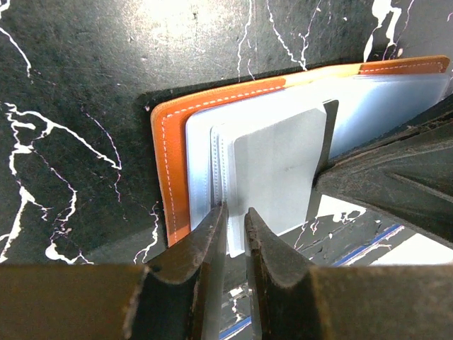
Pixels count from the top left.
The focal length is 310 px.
**Give me the range from the camera to the grey credit card at <275, 166>. Report lengths in millimetres.**
147

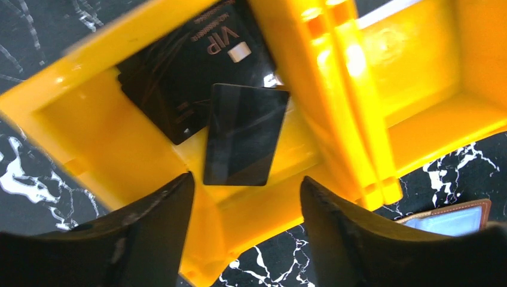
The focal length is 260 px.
**Give me the range from the camera to the black card at <242, 134>. Report lengths in millimetres.**
190

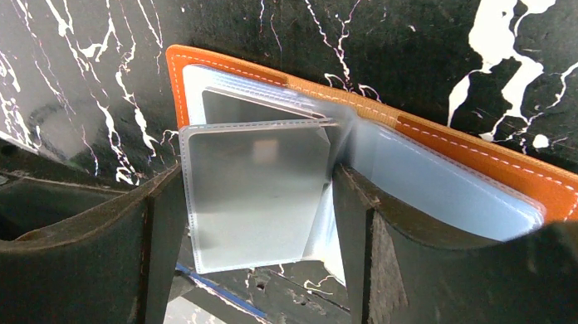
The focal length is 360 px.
**Give me the range from the camera to the grey-silver card at <254, 200>. Report lengths in millimetres.**
143

